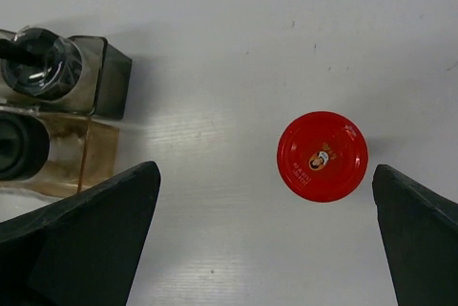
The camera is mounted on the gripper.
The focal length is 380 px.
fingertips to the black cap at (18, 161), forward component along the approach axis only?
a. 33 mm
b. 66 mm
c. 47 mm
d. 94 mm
d
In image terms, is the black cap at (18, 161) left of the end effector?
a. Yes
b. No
a
